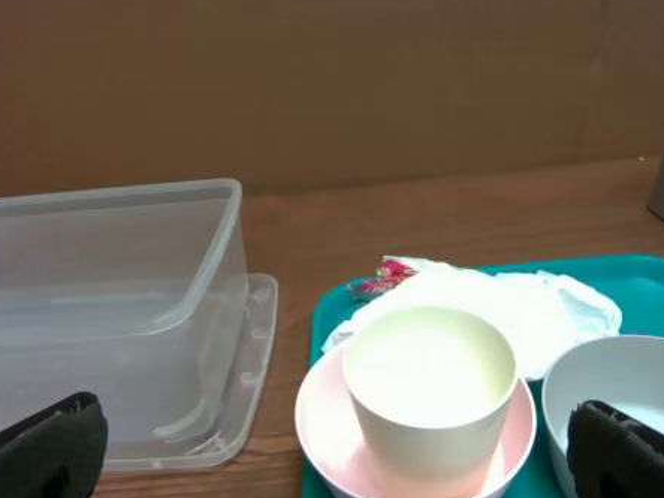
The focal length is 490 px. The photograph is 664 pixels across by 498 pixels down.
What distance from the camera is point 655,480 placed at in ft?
0.23

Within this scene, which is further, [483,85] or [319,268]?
[483,85]

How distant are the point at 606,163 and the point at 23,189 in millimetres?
737

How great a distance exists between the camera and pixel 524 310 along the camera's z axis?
339 mm

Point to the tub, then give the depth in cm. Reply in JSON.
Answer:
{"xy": [54, 307], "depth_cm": 44.2}

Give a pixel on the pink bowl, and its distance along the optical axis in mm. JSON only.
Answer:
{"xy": [518, 432], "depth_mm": 224}

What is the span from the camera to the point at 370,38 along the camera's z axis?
20.84 inches

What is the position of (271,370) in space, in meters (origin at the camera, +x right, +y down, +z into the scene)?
(-0.043, 0.087, 0.348)

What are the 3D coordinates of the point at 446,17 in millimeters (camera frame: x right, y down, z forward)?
(123, -250, 519)

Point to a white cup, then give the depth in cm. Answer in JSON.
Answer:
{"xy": [431, 391], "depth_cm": 22.3}

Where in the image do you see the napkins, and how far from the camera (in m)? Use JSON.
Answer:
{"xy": [533, 307], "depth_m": 0.342}

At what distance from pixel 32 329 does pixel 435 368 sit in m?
0.36

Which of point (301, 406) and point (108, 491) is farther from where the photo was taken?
point (108, 491)

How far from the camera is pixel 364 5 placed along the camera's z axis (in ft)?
1.68

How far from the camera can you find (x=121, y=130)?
0.58 meters

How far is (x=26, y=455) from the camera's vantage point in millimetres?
72

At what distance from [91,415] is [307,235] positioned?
428mm

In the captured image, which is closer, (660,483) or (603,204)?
(660,483)

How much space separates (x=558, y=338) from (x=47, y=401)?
31.1 cm

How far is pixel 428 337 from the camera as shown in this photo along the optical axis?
24.0 cm

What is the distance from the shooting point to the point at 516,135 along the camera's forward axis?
1.943 feet
